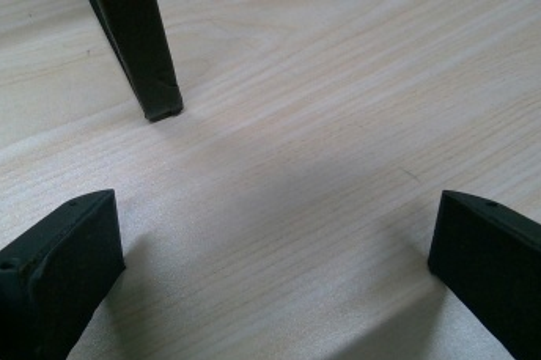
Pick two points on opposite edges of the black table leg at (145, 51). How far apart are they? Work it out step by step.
True size ≈ 1.8 cm
Opposite edges: (121, 63), (167, 41)
Size in the image = sqrt((167 - 121)^2 + (63 - 41)^2) = 51 px
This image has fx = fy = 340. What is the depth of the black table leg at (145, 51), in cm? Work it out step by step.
Distance = focal length * true size / size in the image = 340 * 1.8 / 51 = 12.0 cm
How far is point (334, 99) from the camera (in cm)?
15.8
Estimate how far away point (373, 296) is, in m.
0.12
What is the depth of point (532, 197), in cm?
13.5
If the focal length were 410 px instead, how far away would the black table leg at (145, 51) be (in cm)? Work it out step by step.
Distance = focal length * true size / size in the image = 410 * 1.8 / 51 = 14.5 cm
